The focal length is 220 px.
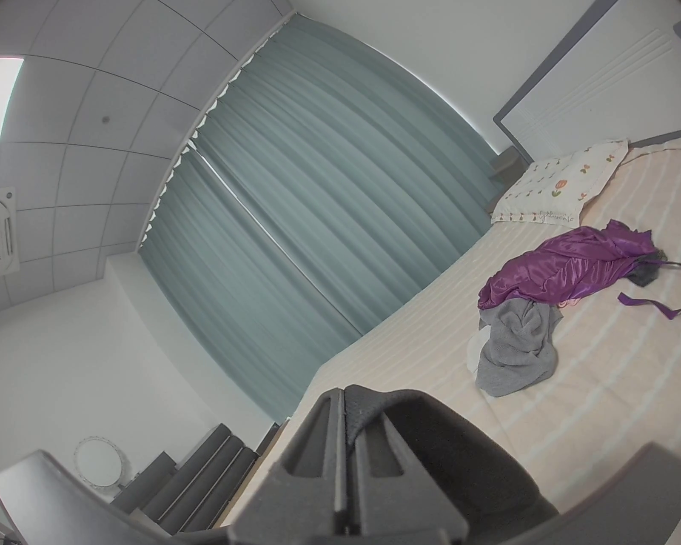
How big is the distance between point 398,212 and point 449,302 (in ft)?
2.790

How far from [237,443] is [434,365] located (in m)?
2.341

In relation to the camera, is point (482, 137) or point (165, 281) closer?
point (482, 137)

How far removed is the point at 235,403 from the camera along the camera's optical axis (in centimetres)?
207.4

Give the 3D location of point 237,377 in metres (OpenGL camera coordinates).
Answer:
(-1.164, -1.184, -2.209)

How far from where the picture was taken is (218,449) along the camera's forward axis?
161.1cm

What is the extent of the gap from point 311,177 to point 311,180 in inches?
0.93

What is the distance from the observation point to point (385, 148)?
1440 millimetres

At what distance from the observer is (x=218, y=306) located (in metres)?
2.059

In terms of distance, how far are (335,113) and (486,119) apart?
106.0 centimetres

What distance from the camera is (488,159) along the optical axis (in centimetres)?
129.1

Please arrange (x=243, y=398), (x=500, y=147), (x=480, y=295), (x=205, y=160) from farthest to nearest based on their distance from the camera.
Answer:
(x=243, y=398), (x=205, y=160), (x=500, y=147), (x=480, y=295)

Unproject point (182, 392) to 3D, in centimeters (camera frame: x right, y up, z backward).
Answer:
(-169.9, -127.8, -185.4)

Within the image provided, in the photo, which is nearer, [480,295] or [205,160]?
[480,295]

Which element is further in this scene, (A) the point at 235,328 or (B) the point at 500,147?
(A) the point at 235,328

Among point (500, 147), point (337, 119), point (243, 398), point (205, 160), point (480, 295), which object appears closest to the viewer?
point (480, 295)

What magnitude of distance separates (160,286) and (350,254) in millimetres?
2436

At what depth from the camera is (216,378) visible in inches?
83.14

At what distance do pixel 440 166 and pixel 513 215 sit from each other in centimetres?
70.1

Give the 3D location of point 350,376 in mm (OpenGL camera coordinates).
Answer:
(50, -499, -1000)

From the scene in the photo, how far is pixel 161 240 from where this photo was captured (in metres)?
2.133

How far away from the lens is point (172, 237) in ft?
6.804

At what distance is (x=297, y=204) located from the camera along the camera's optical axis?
65.58 inches
